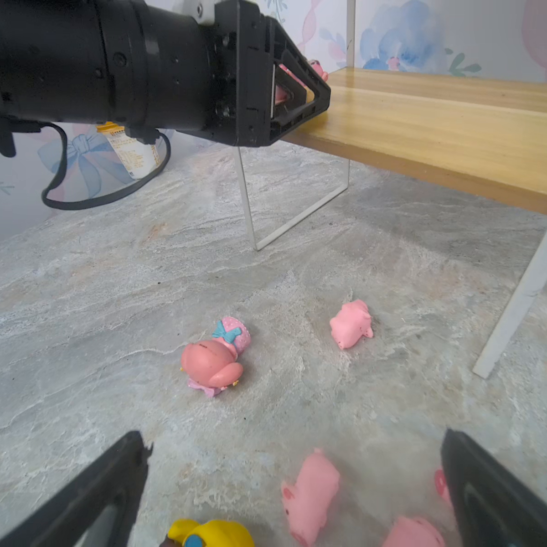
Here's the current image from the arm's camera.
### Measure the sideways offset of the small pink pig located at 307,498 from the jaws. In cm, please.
right: 0.4 cm

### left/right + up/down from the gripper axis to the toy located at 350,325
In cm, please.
right: 4.5 cm, then down: 7.7 cm

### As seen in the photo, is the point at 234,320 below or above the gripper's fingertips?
above

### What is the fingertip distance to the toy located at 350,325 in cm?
19.1 cm

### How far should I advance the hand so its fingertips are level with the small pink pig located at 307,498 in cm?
4.8 cm

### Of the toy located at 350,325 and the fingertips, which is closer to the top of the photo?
the toy located at 350,325

